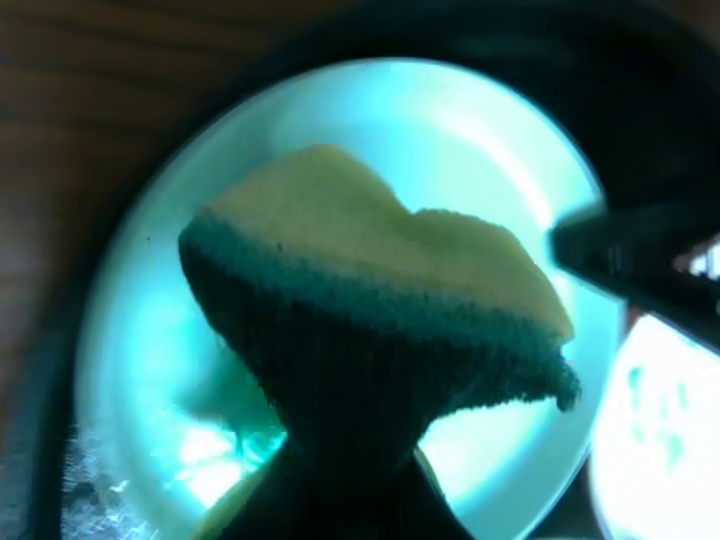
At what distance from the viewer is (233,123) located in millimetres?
142

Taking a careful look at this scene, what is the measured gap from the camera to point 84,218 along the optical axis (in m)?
0.14

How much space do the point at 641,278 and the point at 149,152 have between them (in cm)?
16.3

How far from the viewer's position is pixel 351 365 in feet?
0.23

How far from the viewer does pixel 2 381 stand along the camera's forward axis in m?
0.14

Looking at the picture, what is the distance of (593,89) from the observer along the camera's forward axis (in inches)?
7.74

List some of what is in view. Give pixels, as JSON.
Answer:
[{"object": "sponge", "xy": [372, 300]}]

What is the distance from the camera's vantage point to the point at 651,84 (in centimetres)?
20.8

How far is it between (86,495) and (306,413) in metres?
0.11

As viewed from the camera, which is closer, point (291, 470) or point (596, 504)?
point (291, 470)

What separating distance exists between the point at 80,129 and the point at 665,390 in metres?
0.27

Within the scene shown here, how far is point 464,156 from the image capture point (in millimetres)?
174

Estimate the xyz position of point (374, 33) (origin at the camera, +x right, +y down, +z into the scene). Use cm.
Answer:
(0.5, -7.8, 16.0)

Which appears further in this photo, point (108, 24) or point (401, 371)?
point (108, 24)

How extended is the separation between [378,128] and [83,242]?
9.7cm

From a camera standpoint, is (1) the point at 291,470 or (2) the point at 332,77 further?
(2) the point at 332,77

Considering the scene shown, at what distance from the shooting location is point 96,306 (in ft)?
0.45

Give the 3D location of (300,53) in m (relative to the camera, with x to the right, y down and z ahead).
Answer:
(-0.019, -0.068, 0.153)
